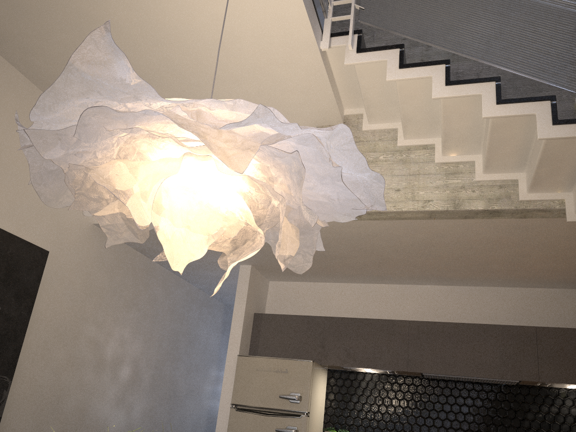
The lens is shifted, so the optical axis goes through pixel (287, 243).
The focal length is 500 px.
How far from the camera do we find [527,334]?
4844mm

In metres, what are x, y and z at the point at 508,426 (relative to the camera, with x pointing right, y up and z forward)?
(2.17, -1.81, 4.91)

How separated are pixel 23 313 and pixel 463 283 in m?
4.29

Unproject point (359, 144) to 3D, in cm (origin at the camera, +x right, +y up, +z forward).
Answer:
(59, 82, 416)

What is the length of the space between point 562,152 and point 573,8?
877 mm

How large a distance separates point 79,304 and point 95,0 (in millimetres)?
2729

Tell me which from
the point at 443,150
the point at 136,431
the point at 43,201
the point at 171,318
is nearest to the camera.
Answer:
the point at 43,201

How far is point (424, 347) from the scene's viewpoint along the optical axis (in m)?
5.08

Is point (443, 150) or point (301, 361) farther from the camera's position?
point (301, 361)

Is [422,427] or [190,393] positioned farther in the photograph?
[190,393]

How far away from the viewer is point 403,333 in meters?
5.19

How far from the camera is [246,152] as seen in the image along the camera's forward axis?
1222 mm

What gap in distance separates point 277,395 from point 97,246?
234 cm

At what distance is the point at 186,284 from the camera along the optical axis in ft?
22.0

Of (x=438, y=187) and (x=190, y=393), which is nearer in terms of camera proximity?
(x=438, y=187)

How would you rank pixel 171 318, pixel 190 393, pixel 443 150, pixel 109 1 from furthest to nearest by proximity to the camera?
pixel 190 393, pixel 171 318, pixel 443 150, pixel 109 1

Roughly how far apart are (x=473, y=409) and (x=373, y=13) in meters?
3.87

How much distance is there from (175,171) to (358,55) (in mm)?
2495

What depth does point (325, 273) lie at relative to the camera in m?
5.65

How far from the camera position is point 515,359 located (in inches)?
189

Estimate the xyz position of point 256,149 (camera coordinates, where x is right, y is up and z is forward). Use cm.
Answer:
(-8, 23, 123)

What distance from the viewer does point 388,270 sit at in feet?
17.3

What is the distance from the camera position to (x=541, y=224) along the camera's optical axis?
3.81 metres
